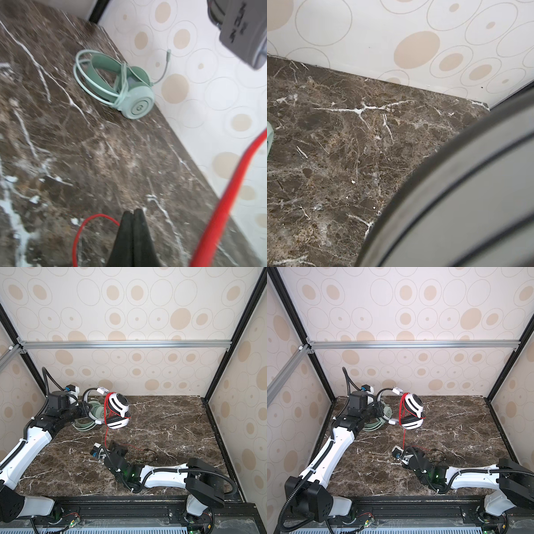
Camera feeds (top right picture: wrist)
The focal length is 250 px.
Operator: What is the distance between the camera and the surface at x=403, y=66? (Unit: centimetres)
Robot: Around 61.4cm.
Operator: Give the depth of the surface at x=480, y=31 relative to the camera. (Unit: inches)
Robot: The surface at x=480, y=31 sits about 23.1in away.
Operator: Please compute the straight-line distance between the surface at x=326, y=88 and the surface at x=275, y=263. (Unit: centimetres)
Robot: I get 31.4cm.
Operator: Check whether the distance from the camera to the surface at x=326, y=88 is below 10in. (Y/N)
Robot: N.
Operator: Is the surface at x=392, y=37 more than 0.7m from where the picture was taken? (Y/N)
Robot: N.
